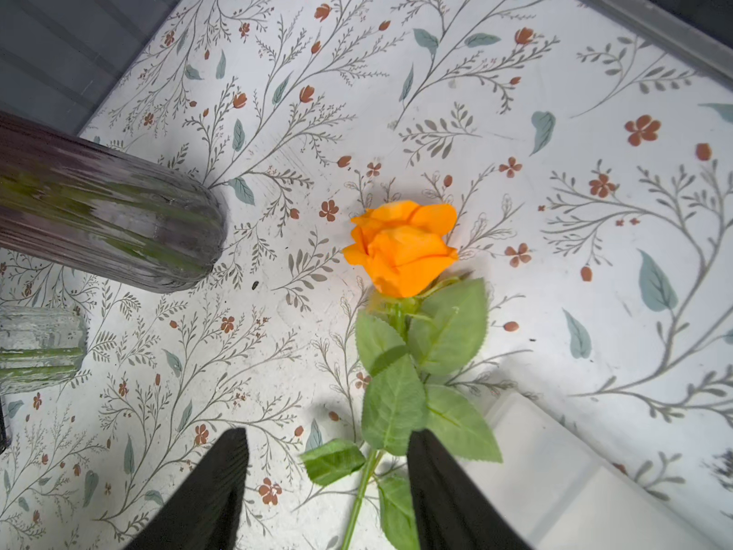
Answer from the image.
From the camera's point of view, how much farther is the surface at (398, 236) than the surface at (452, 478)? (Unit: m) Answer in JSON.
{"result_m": 0.114}

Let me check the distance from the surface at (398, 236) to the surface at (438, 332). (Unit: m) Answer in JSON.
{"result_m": 0.063}

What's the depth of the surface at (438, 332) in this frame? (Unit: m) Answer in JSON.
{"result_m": 0.202}

